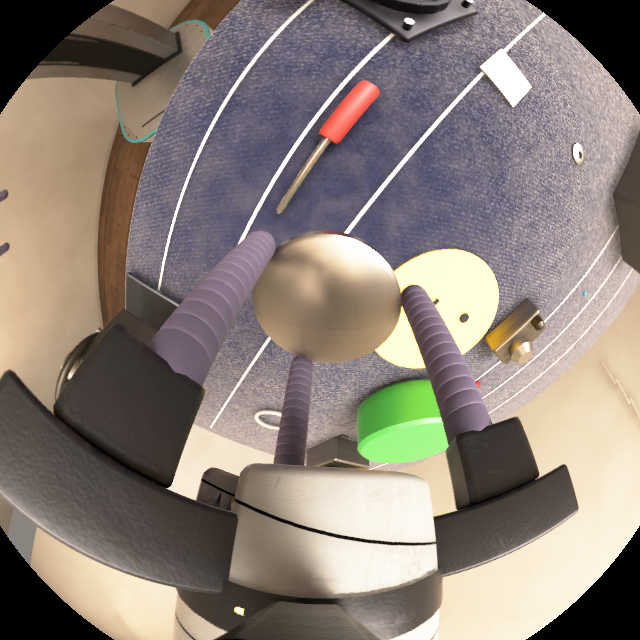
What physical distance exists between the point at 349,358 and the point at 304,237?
3.34 inches

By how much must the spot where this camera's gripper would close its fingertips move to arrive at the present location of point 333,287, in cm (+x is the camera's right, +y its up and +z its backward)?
(0.3, 0.7, 1.7)

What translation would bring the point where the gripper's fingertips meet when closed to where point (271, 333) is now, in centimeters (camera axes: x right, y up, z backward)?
(-3.6, -2.0, -0.7)

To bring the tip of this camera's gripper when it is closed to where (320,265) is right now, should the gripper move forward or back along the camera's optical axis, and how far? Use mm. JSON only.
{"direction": "back", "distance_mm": 24}

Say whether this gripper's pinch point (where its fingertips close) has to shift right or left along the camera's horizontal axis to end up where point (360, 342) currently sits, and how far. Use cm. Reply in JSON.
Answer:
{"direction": "right", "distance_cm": 2.2}

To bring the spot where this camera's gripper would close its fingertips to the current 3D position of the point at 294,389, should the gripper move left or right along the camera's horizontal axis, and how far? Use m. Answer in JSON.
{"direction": "left", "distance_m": 0.020}

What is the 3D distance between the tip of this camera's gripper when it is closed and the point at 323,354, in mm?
36

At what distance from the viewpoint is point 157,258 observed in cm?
32.7

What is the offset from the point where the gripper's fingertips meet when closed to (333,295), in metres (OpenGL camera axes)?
(0.004, 0.003, 0.015)

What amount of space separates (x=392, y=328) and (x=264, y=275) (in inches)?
3.22

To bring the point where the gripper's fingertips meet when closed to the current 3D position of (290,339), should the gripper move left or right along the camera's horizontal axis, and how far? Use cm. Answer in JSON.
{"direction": "left", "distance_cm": 2.3}

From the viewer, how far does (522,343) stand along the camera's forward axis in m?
0.308

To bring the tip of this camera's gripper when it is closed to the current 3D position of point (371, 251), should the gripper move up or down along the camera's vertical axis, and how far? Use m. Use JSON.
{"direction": "up", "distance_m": 0.024}

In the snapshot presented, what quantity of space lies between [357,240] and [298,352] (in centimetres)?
8.4

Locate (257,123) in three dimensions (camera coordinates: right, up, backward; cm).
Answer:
(-7.8, 24.7, -20.6)

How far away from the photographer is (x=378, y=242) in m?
0.301

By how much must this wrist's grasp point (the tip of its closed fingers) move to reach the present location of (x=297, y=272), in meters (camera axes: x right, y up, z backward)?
(-0.016, 0.015, 0.021)

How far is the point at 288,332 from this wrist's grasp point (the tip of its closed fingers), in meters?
0.031

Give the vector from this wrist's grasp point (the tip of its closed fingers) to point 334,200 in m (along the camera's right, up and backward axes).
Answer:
(0.015, 0.144, -0.129)

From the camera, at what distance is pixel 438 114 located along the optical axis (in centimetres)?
17.9
